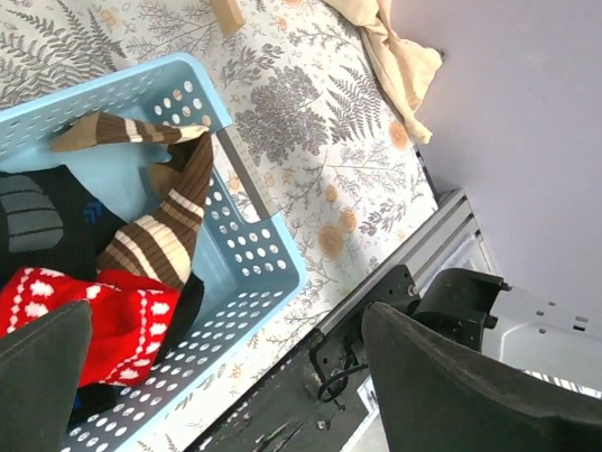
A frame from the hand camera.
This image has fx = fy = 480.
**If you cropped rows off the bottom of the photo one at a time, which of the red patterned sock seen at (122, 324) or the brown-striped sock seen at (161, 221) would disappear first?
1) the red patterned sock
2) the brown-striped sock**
1

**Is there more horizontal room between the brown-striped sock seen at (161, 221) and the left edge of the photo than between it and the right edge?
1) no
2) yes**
1

